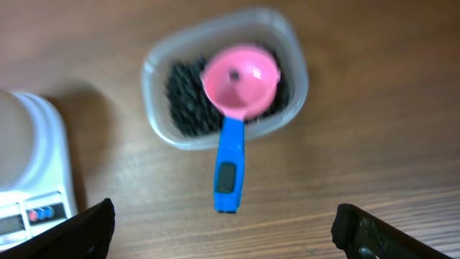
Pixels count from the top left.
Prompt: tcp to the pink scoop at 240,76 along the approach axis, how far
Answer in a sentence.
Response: It's 19.6 cm.

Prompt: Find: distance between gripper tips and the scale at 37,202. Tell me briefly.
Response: Looks like 35.8 cm.

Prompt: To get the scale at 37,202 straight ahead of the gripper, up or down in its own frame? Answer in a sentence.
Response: Go down.

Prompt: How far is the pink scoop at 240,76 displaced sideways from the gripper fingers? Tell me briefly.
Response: Close to 1.3 cm to the right.

